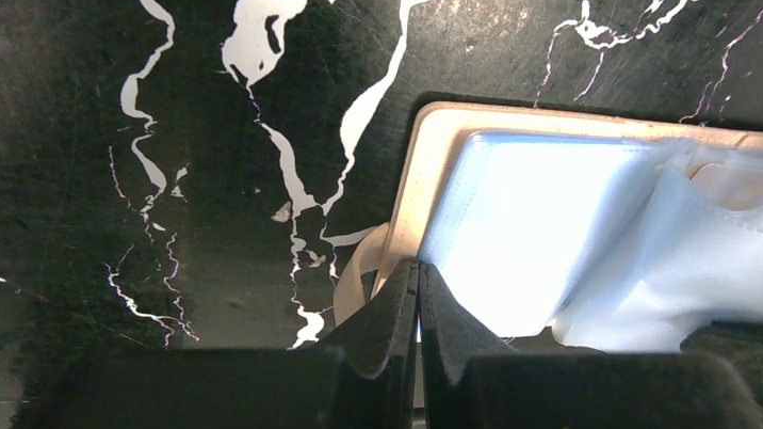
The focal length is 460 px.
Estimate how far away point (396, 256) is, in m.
0.144
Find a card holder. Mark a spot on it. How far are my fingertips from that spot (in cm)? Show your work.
Where the fingertips would meet: at (417, 271), depth ≈ 14.9 cm
Card holder: at (707, 263), depth ≈ 12.9 cm
Forward = object depth - fingertip depth = 12.9 - 14.9 = -2.0 cm
Right of the fingertips ≈ 8.2 cm
Down from the fingertips ≈ -0.5 cm
Distance = sqrt(forward^2 + right^2 + down^2) = sqrt((-2.0)^2 + 8.2^2 + (-0.5)^2) = 8.5 cm
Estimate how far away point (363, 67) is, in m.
0.101
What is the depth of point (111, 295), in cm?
13.5
